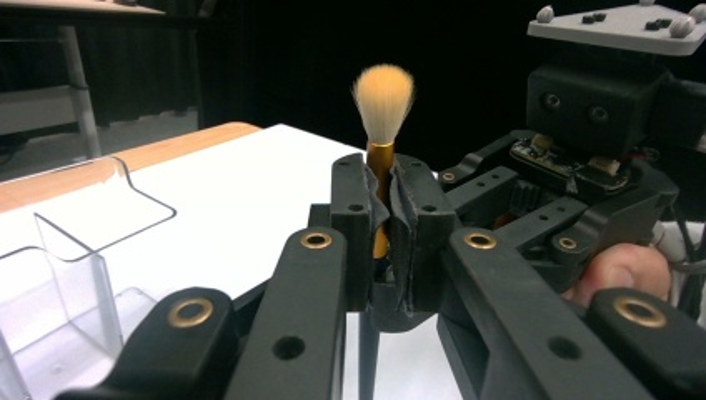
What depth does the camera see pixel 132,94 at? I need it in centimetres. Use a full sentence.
The distance between the lens and pixel 132,94 is 213.3 cm.
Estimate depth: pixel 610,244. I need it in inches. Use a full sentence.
Pixel 610,244 is at a depth of 5.4 in.
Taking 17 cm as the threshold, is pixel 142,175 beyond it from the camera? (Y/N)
Y.
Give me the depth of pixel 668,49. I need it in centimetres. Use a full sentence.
In camera coordinates, pixel 668,49 has a depth of 12.2 cm.
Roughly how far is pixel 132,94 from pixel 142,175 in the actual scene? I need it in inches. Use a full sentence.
Pixel 142,175 lies at a distance from pixel 132,94 of about 83.6 in.
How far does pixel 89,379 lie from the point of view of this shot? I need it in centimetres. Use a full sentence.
Pixel 89,379 is at a depth of 18.5 cm.
